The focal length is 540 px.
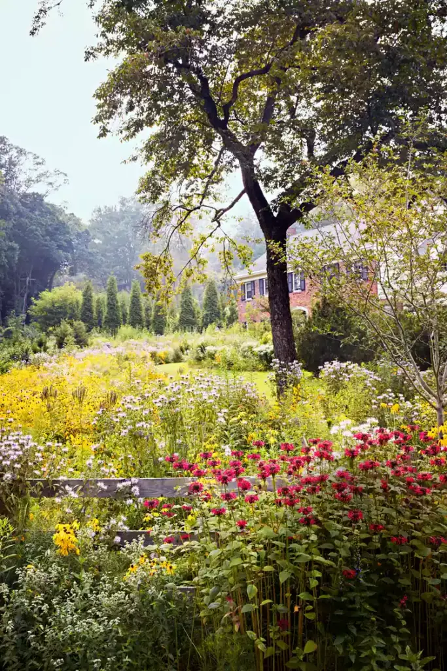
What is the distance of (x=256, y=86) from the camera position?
10531mm

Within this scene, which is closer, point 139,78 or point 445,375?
point 445,375

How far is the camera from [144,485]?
3.68 meters

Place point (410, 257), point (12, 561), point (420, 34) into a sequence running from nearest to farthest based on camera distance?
point (12, 561)
point (410, 257)
point (420, 34)

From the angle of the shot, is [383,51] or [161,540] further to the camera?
[383,51]

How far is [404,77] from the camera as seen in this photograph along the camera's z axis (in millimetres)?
8375

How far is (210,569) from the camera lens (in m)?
2.44

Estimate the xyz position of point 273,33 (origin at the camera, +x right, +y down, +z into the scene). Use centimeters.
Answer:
(84, -511, 906)

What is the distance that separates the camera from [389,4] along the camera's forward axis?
8.45 meters

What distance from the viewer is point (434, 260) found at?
16.0 ft

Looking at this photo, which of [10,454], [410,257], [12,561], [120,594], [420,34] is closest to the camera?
[120,594]

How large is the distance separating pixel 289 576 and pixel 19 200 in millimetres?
33474

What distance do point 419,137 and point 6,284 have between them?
27.2 meters

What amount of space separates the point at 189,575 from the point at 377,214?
355cm

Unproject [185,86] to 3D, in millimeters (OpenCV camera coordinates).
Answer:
(-672, -4412, 9484)

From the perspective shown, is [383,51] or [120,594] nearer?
[120,594]

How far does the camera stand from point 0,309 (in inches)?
1180

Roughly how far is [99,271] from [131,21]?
29.3m

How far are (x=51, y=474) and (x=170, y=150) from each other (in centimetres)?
722

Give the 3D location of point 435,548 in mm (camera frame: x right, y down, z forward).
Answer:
(1104, 1109, 2787)

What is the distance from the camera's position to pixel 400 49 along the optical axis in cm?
836

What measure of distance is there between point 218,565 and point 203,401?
3777 mm

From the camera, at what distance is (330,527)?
236 cm
